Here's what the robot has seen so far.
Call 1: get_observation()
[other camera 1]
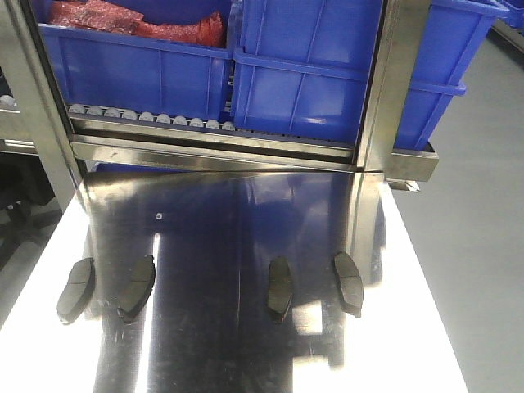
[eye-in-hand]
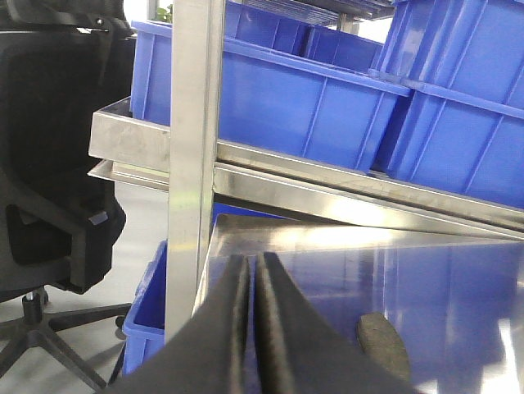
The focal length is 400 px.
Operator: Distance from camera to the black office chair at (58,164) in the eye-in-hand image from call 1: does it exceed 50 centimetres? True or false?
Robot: true
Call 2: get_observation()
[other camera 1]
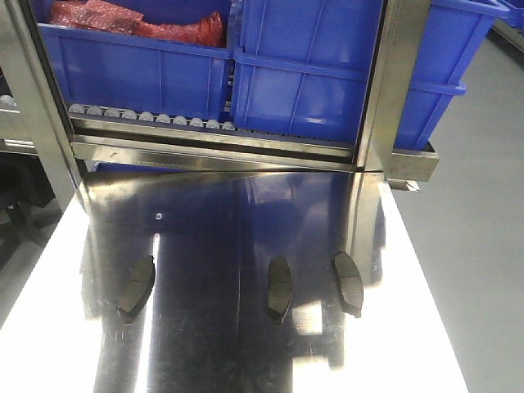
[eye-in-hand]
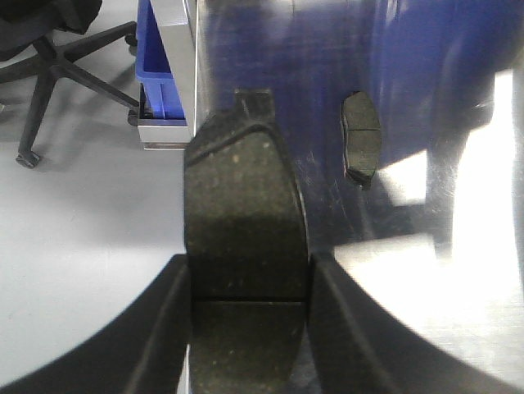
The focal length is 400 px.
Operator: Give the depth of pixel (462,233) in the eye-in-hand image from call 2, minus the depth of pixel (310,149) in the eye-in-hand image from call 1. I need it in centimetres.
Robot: -34.7 centimetres
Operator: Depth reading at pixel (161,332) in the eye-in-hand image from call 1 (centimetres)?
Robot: 76.6 centimetres
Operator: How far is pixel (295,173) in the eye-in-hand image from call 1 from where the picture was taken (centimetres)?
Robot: 64.5 centimetres
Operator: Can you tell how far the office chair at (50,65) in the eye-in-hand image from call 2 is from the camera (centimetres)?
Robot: 124.0 centimetres
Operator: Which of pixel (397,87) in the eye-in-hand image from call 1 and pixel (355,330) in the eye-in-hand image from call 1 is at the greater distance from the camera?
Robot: pixel (397,87) in the eye-in-hand image from call 1
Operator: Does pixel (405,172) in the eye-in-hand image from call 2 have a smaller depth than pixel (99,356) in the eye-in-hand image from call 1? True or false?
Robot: true
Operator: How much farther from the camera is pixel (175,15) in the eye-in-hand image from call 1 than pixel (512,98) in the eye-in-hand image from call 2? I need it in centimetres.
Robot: 7.2 centimetres
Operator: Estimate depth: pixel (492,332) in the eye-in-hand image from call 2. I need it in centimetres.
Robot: 33.5 centimetres
